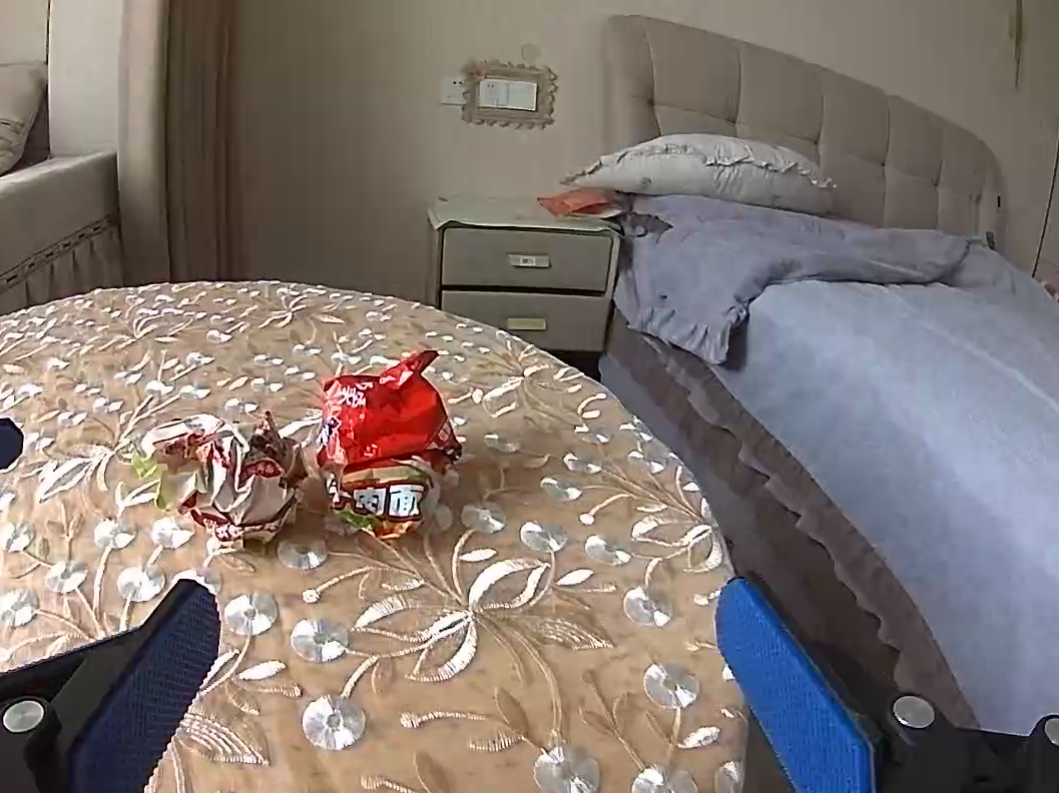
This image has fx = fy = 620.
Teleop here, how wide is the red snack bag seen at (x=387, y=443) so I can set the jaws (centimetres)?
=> 7.2 centimetres
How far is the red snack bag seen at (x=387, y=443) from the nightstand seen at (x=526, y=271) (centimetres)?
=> 129.5 centimetres
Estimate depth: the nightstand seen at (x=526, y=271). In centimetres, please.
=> 153.4 centimetres
